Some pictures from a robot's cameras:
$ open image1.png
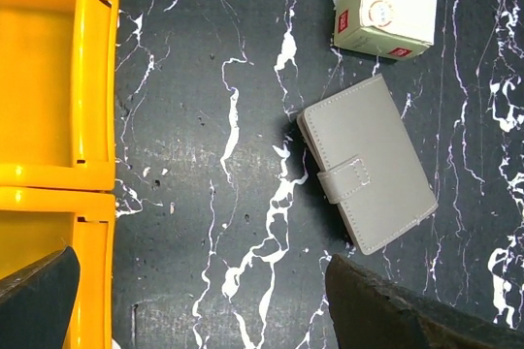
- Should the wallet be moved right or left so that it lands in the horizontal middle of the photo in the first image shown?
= left
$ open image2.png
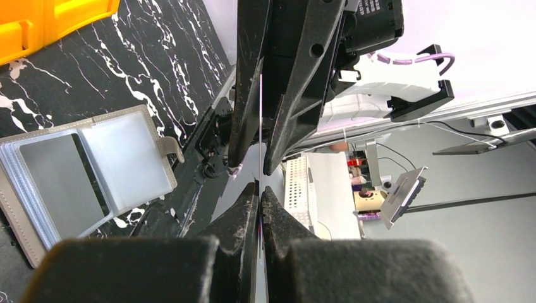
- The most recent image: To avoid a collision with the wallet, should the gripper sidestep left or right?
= right
